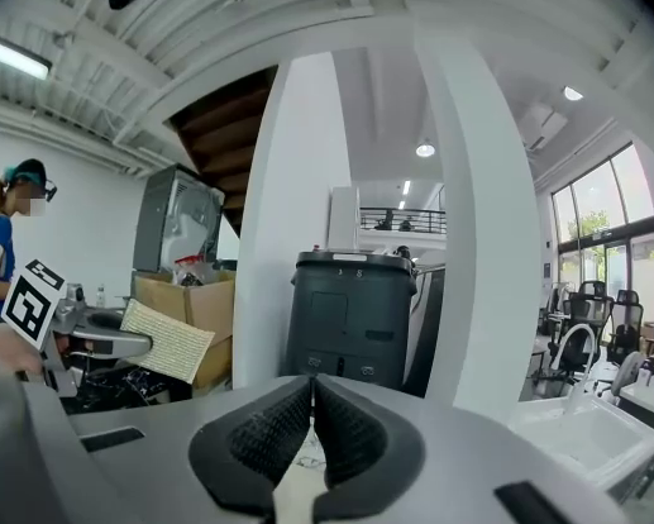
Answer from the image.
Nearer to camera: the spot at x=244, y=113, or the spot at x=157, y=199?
The spot at x=157, y=199

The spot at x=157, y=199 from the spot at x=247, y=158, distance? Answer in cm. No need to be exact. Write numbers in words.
One hundred five centimetres

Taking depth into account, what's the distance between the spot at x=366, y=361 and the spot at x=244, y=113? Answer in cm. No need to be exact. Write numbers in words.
Two hundred thirty-one centimetres

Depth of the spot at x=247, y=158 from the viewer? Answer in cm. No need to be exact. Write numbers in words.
One hundred ninety-one centimetres

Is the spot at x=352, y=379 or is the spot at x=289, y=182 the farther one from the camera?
The spot at x=289, y=182

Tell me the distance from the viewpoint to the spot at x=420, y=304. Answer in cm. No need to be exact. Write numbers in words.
One hundred fifteen centimetres

